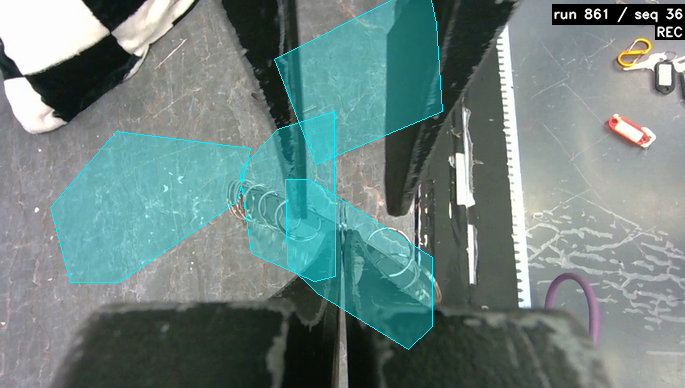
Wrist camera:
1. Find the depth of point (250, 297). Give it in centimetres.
Along the camera's viewing axis, point (250, 297) is 43.8 cm out.
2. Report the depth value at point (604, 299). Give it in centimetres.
Point (604, 299) lies at roughly 38.8 cm from the camera.
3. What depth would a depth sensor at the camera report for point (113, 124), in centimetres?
From the viewpoint of this photo, point (113, 124) is 53.5 cm away.
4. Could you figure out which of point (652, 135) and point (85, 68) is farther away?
Of point (652, 135) and point (85, 68), the one sitting further away is point (85, 68).
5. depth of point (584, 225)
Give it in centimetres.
Point (584, 225) appears at a camera distance of 41.2 cm.
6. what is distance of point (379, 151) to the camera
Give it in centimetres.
Point (379, 151) lies at roughly 47.2 cm from the camera.
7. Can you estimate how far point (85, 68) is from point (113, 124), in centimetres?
The real-world distance between point (113, 124) and point (85, 68) is approximately 8.5 cm.
